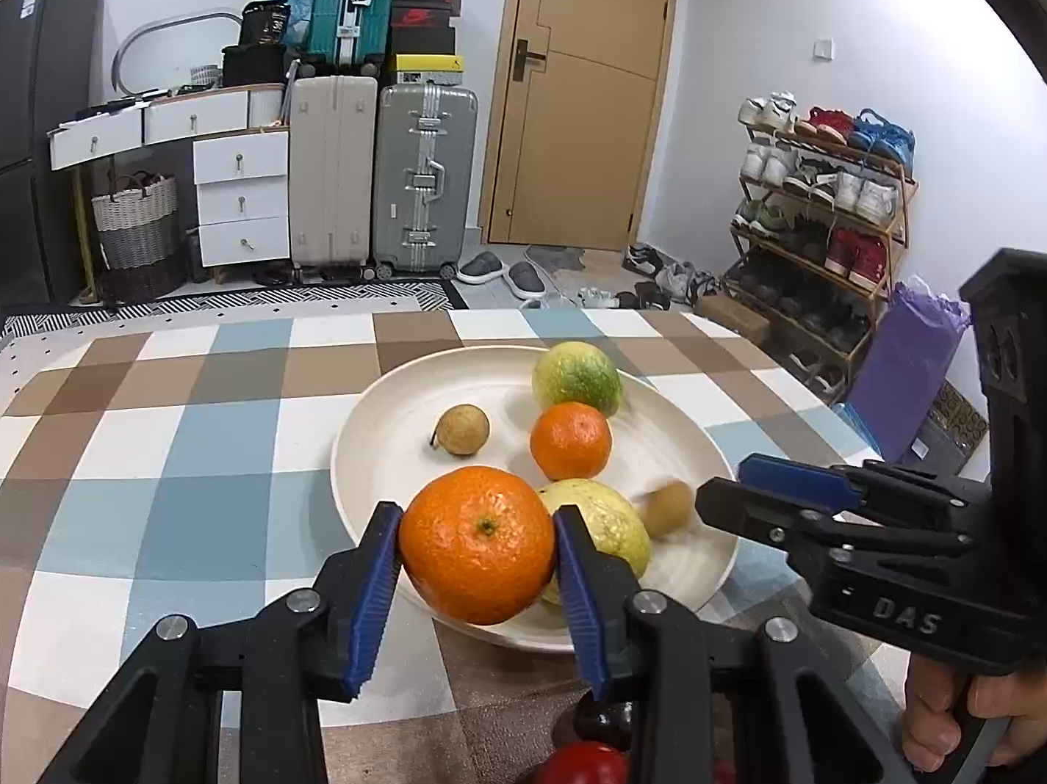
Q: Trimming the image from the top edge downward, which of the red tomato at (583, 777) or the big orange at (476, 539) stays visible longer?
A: The red tomato.
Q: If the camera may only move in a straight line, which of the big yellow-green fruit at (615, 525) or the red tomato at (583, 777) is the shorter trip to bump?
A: The red tomato.
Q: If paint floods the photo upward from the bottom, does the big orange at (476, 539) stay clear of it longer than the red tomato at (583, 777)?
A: Yes.
